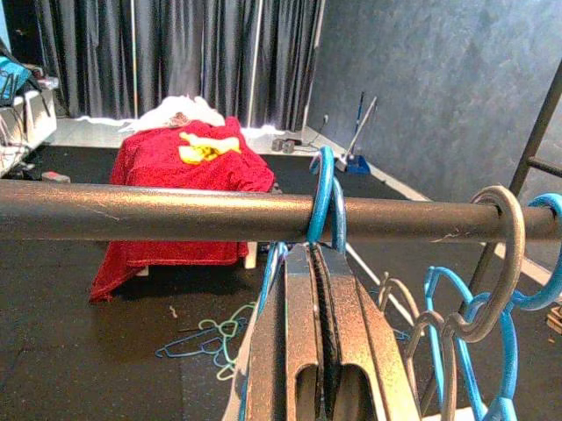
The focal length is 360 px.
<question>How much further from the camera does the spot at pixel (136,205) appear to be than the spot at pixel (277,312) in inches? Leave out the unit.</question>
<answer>1.3</answer>
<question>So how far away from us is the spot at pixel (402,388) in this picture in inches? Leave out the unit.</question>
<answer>2.6</answer>
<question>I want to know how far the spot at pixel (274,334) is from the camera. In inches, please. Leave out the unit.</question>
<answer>2.9</answer>
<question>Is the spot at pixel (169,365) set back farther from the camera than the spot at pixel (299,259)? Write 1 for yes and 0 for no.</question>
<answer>1</answer>
